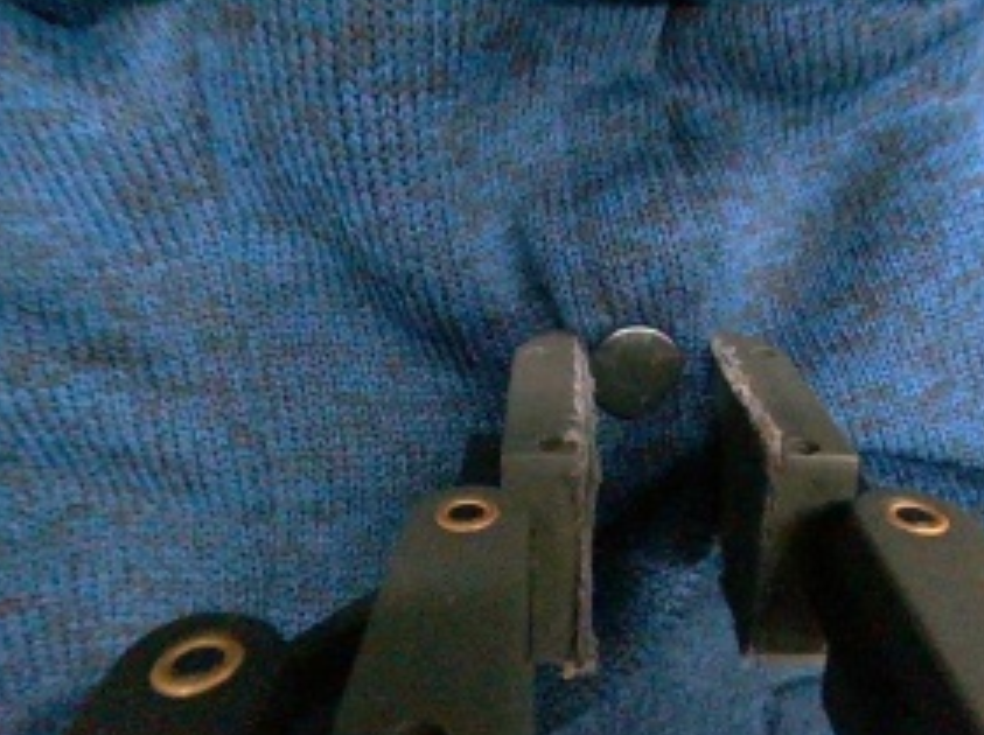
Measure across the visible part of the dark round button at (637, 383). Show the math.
True size ≈ 1.2 cm
Edges: (637, 327), (637, 418)
Apparent size = 418 - 327 = 91 px
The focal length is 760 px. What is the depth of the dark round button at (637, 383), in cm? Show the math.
Distance from the camera = focal length · true size / apparent size = 760 · 1.2 / 91 = 10.0 cm
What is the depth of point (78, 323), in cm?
8.9
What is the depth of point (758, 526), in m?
0.078
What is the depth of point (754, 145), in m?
0.100
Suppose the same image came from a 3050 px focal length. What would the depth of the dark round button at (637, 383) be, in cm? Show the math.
Distance from the camera = focal length · true size / apparent size = 3050 · 1.2 / 91 = 40.2 cm
